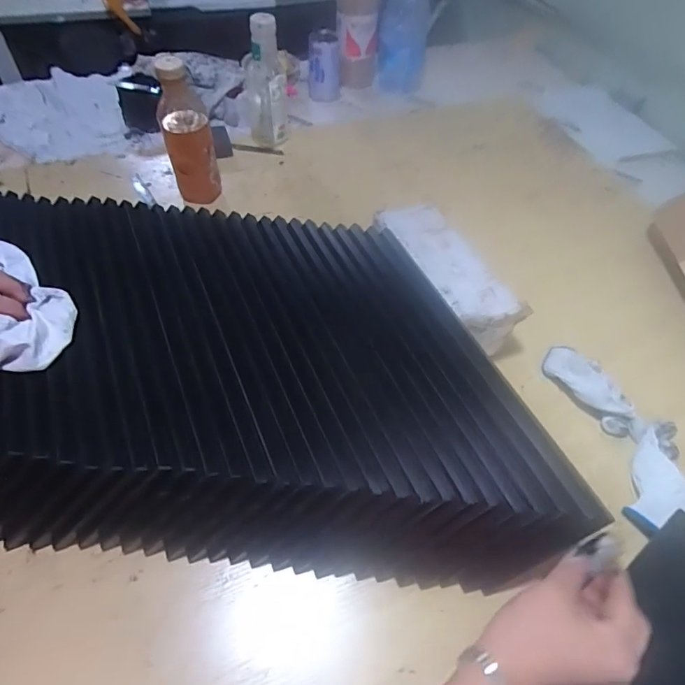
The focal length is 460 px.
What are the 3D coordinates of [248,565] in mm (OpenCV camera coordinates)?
(-91, 216, 449)

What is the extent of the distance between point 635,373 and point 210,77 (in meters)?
0.977

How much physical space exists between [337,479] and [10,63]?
4.875 ft

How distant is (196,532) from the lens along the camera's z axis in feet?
1.421

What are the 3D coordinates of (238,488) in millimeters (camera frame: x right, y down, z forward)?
(-91, 128, 404)

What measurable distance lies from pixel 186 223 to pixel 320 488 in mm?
391

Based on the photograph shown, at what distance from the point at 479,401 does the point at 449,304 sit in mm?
126

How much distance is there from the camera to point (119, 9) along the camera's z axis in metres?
1.306

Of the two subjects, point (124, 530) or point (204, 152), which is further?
point (204, 152)

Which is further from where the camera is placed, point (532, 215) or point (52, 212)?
point (532, 215)

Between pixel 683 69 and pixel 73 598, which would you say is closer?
pixel 73 598

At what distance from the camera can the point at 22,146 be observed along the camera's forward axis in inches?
33.76

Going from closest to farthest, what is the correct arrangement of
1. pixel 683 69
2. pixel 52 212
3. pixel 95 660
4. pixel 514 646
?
pixel 514 646 < pixel 95 660 < pixel 52 212 < pixel 683 69

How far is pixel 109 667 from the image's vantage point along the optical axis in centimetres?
40.0

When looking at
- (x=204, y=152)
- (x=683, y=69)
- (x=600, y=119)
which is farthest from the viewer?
(x=600, y=119)

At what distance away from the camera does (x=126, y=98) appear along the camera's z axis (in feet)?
3.007

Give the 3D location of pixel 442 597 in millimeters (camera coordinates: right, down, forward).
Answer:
(97, 247, 449)

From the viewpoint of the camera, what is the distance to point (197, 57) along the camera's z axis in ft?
3.244

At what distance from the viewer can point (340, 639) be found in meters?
0.421

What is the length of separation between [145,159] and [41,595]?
0.735m

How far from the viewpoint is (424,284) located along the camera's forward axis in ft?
1.796

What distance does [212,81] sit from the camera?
98.6 centimetres

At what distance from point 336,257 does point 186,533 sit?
0.352 m
